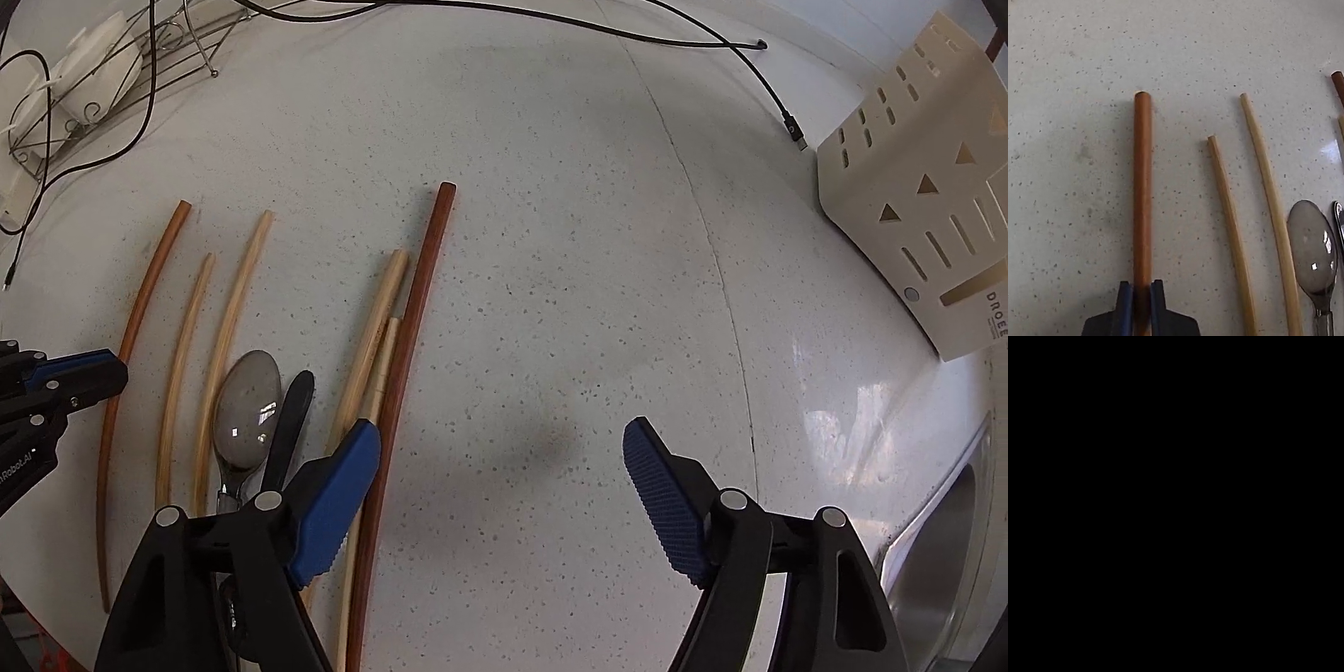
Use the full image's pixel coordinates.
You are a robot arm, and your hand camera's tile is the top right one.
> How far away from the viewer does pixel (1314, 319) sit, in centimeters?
~13.5 cm
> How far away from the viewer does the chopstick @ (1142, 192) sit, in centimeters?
~13.5 cm
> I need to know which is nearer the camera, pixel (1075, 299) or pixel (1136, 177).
pixel (1075, 299)
